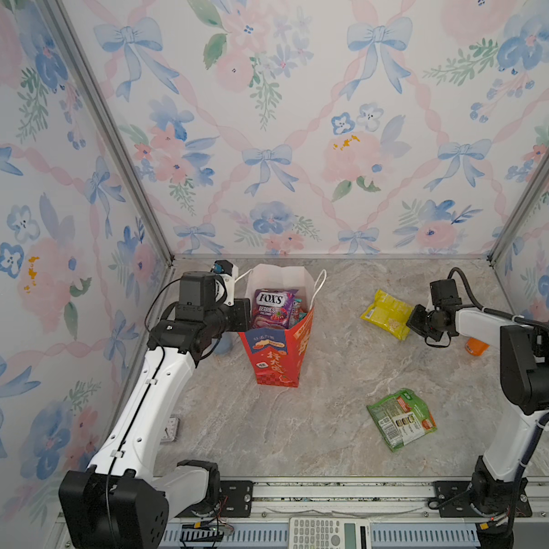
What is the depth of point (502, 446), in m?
0.619
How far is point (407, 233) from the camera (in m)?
1.198
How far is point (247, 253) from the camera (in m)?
1.250
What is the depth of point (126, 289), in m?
1.011
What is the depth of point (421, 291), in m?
1.143
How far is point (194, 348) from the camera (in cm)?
52.5
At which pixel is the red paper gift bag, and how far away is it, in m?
(276, 356), 0.810 m
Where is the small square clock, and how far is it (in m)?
(170, 434), 0.818 m
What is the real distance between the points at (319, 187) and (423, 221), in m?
0.381
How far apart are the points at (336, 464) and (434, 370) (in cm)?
37.3
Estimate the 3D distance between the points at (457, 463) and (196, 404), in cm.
66.2
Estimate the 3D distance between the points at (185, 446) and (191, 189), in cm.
73.4
